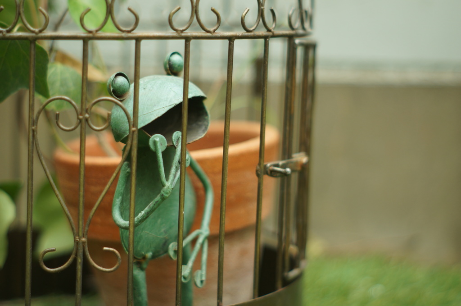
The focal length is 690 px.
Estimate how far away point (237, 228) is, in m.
0.479
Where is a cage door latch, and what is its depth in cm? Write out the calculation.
Location: (285, 166)
Endpoints: (256, 174), (308, 158)
Size in pixels = sqrt((308 - 256)**2 + (174 - 158)**2) = 54 px
Real size ~ 3.4 cm
Distance from the camera = focal length * real size / size in pixels = 690 * 3.4 / 54 = 43.4 cm
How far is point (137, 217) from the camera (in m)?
0.376
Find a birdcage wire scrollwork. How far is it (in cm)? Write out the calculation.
Location: (58, 194)
Endpoints: (66, 267), (77, 105)
Size in pixels = sqrt((77 - 66)**2 + (267 - 105)**2) = 162 px
Real size ~ 8.7 cm
Distance from the camera = focal length * real size / size in pixels = 690 * 8.7 / 162 = 37.1 cm
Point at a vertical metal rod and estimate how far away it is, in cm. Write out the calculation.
Location: (260, 174)
Endpoints: (255, 298), (268, 37)
Size in pixels = sqrt((268 - 255)**2 + (298 - 37)**2) = 261 px
Real size ~ 15.5 cm
Distance from the camera = focal length * real size / size in pixels = 690 * 15.5 / 261 = 41.0 cm
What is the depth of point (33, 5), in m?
0.487
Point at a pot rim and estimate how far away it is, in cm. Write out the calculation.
Location: (195, 153)
Endpoints: (55, 157), (278, 135)
Size in pixels = sqrt((278 - 55)**2 + (157 - 135)**2) = 224 px
Real size ~ 15.7 cm
Distance from the camera = focal length * real size / size in pixels = 690 * 15.7 / 224 = 48.4 cm
